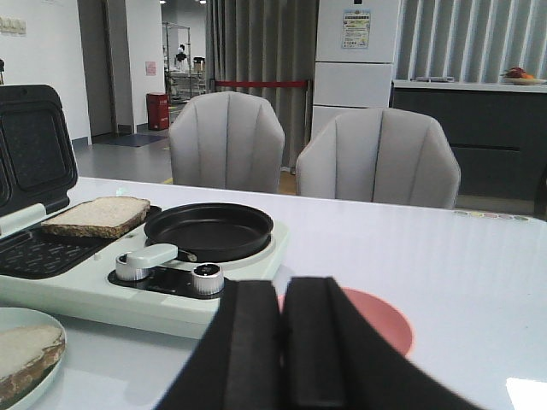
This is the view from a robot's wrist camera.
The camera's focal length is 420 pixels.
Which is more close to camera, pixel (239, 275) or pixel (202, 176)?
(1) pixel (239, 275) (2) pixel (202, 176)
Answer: (1)
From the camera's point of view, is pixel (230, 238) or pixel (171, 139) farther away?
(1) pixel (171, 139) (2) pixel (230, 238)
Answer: (1)
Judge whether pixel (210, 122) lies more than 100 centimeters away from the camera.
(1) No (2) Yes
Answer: (2)
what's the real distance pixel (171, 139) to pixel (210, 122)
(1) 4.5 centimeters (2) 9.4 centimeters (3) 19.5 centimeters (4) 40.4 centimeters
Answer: (3)
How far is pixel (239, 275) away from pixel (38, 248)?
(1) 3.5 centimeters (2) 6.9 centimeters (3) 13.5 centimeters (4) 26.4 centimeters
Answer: (4)
